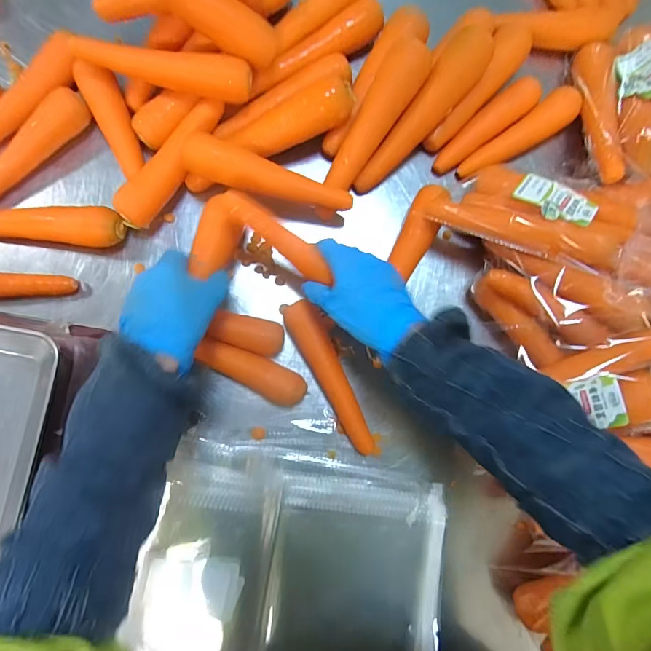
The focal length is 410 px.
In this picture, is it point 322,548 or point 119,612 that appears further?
point 322,548

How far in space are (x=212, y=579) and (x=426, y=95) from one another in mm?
556

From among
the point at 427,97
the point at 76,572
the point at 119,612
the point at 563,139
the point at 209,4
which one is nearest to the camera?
the point at 76,572

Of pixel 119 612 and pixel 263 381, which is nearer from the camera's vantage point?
pixel 119 612

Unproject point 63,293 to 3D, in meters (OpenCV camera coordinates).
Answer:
(-0.293, -0.035, 0.464)

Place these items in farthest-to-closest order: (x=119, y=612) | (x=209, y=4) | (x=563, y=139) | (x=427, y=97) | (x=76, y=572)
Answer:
(x=563, y=139), (x=427, y=97), (x=209, y=4), (x=119, y=612), (x=76, y=572)

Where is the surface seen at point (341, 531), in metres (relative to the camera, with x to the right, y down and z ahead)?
(0.019, 0.234, 0.472)

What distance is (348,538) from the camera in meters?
0.472

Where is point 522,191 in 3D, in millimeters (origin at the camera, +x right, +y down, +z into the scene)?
(206, -141, 434)

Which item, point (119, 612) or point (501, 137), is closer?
point (119, 612)

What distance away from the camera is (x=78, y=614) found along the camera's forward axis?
256 mm

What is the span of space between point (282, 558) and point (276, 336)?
245mm

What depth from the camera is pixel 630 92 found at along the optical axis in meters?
0.471

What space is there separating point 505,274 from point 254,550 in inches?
15.50

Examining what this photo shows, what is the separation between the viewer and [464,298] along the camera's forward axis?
1.663 ft

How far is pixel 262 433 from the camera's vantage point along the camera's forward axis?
18.37 inches

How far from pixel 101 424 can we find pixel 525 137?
541 mm

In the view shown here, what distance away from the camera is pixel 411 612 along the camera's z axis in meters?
0.465

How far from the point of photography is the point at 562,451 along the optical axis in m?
0.300

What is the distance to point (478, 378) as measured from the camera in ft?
1.053

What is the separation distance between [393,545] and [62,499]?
0.348m

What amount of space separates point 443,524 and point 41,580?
37.7cm

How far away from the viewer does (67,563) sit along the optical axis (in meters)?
0.262
